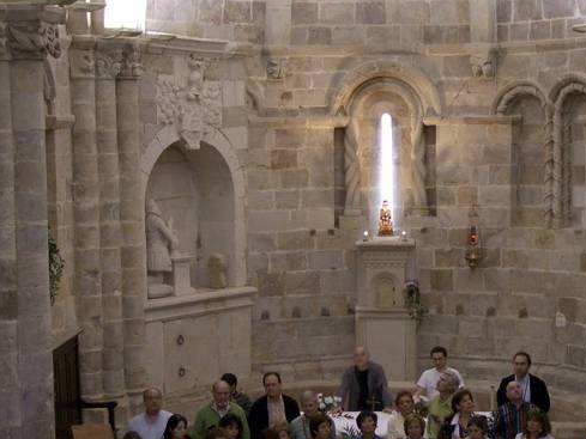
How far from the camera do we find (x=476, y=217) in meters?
18.5

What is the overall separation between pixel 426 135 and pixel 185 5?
3.70 meters

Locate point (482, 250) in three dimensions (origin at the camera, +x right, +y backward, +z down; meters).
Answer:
(2.50, -18.52, 0.41)

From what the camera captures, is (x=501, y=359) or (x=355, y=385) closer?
(x=355, y=385)

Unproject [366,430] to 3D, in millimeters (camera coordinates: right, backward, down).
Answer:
(583, -11211, 1681)

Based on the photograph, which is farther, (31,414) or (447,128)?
(447,128)

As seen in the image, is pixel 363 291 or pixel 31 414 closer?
pixel 31 414

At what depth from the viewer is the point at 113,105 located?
15.9 m

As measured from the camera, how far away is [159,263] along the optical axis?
1734 cm

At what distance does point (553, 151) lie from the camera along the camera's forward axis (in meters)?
17.9

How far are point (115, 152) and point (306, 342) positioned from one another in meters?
4.42

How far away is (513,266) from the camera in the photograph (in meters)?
18.5

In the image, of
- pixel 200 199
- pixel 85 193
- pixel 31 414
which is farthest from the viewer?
pixel 200 199

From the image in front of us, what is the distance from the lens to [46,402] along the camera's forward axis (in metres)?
11.9

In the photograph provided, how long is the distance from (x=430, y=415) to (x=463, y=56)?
23.7 feet

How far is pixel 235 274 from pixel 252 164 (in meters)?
1.46

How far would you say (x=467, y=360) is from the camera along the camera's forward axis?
1866 cm

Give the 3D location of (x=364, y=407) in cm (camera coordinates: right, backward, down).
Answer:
(69, -1341, 179)

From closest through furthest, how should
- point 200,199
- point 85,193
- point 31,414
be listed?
point 31,414 < point 85,193 < point 200,199

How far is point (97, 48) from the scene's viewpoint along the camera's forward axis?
1567cm

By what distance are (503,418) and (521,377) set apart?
649mm

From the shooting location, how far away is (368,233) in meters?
18.8

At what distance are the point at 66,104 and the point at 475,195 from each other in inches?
229
